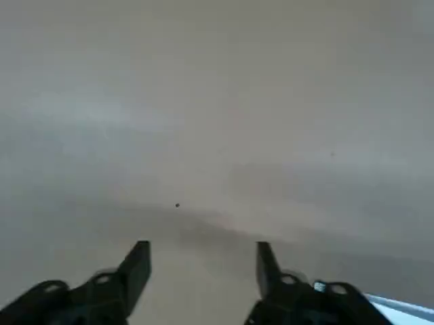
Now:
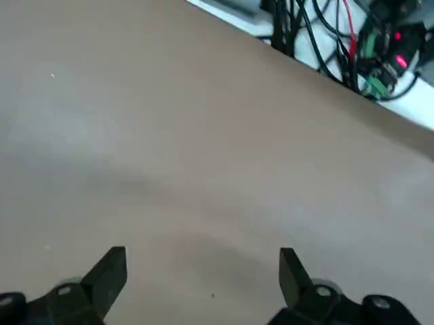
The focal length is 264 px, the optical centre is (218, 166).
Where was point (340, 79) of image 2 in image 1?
out of view
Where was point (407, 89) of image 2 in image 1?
out of view
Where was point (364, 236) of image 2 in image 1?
[375, 87]
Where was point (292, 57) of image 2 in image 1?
out of view
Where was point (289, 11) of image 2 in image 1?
out of view
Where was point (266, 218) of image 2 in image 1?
[227, 90]
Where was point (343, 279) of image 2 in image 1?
[355, 152]
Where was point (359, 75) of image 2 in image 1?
out of view
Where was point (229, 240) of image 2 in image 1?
[183, 129]
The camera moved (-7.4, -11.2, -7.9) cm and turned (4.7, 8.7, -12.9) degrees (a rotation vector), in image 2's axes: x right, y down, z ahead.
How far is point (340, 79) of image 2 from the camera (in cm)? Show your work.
Same point in image 1: out of view, so can't triangulate
Estimated depth ≈ 33.1 cm
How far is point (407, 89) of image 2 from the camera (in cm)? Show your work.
Same point in image 1: out of view, so can't triangulate
Estimated depth ≈ 33.8 cm
